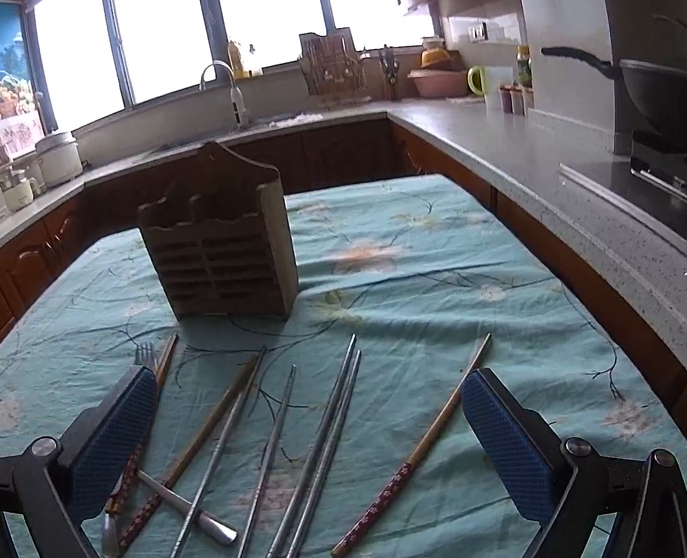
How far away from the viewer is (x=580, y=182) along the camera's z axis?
43.5cm

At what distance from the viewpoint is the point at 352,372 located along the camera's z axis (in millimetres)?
301

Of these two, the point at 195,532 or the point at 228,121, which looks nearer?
the point at 195,532

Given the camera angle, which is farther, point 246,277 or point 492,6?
point 492,6

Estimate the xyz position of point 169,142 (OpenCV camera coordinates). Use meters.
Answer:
(-0.994, -0.790, 1.844)

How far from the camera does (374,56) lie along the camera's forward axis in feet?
5.23

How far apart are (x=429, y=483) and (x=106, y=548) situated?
0.735 ft

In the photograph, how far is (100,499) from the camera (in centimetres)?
6.1

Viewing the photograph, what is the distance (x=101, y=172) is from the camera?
1465 millimetres

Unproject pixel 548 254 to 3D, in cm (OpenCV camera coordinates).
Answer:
(26.7, -2.8, 42.3)

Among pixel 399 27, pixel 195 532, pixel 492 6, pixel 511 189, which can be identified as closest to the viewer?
pixel 195 532

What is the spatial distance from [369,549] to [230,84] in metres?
2.06

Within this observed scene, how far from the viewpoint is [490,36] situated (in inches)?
51.21

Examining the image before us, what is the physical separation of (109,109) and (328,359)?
7.840 feet

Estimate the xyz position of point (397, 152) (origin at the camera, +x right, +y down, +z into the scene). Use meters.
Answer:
(0.215, -0.486, 1.354)

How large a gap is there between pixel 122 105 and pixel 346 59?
1417 mm

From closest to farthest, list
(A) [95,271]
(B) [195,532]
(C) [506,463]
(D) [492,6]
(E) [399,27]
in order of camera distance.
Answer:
(C) [506,463] → (B) [195,532] → (A) [95,271] → (D) [492,6] → (E) [399,27]

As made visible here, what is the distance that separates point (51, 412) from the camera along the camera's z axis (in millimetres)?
274

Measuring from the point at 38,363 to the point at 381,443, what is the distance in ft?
1.42

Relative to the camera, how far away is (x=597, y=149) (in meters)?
0.58

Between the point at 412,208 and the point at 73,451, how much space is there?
1.860 ft

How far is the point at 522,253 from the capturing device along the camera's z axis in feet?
1.36

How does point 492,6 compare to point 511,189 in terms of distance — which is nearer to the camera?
point 511,189
